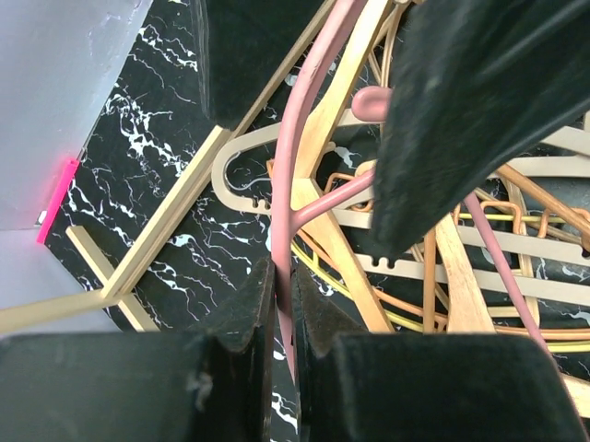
If I'm looking through this camera, how far away is the spot at (381, 71), in centimeters?
~35.7 cm

Is the spot at (77, 69) farther from the camera than the spot at (576, 285), or is it the other way around?
The spot at (77, 69)

Roughly how far is the spot at (381, 71) from the spot at (509, 330) in the actual scene, in centimeters?
~26.6 cm

distance camera the spot at (232, 26)
I need it in centimeters.
~12.4 cm

How far from the spot at (276, 293) is the spot at (232, 26), in centimeters?
~9.5 cm

Estimate how far from the lens the spot at (276, 293) is. I need it in centimeters.
~13.3 cm

